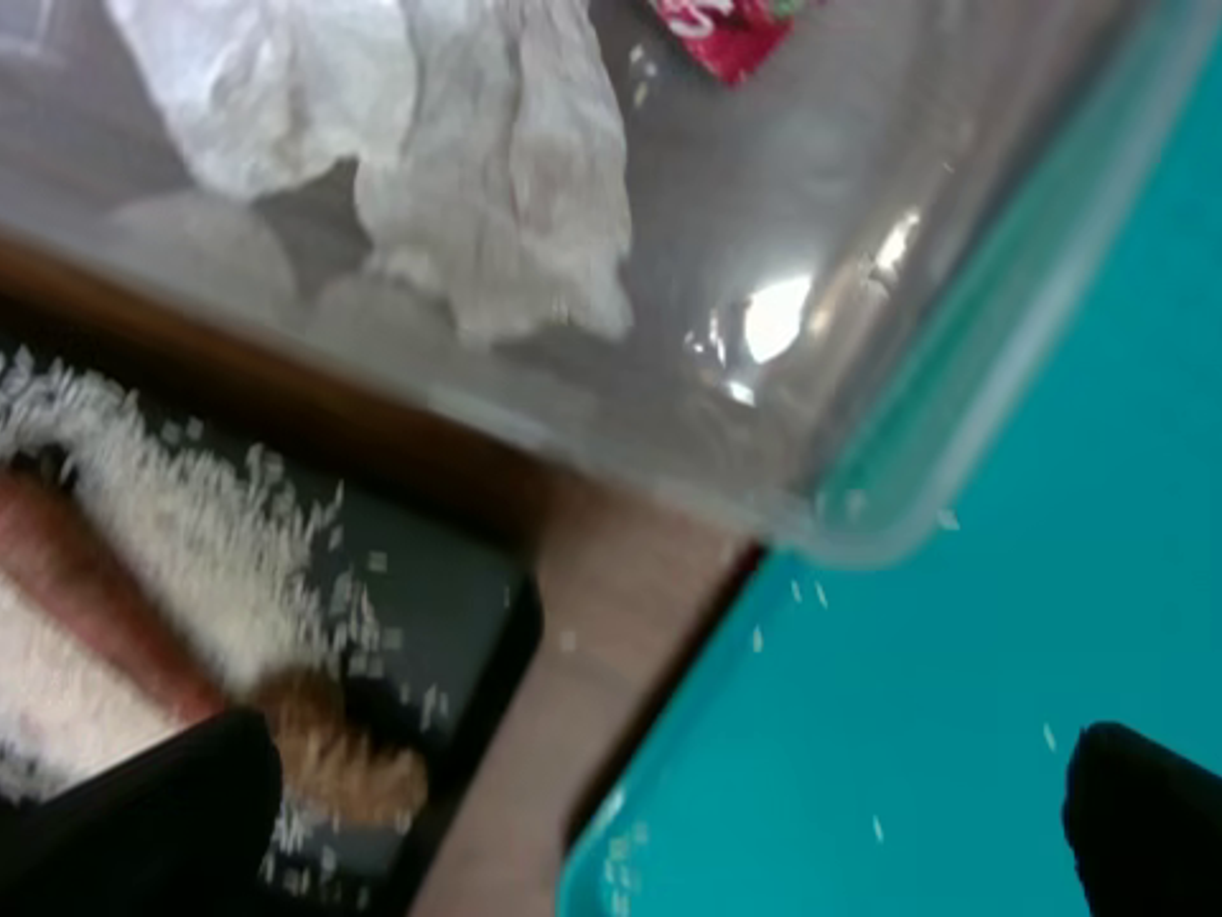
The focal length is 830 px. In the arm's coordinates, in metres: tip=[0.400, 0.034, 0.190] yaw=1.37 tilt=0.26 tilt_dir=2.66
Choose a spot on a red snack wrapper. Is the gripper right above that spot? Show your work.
Red snack wrapper: pixel (719, 47)
Where the gripper would land: (632, 447)
Error right in the image ~ 0.023 m
Error up in the image ~ 0.116 m
Image right, in the arm's axes = (cos(yaw), sin(yaw)) = (cos(1.37), sin(1.37)) = (0.199, 0.980)
Image up, in the arm's axes = (-sin(yaw), cos(yaw)) = (-0.980, 0.199)
Move = error right * image right + error up * image up = 0.023 * (0.199, 0.980) + 0.116 * (-0.980, 0.199) = (-0.109, 0.046) m
Target = tip + move = (0.400, 0.034) + (-0.109, 0.046) = (0.291, 0.080) m
Distance to move = sqrt((-0.109)**2 + 0.046**2) = 0.118 m
Lined up (within 0.02 m)? 0.118 >= 0.02, so no
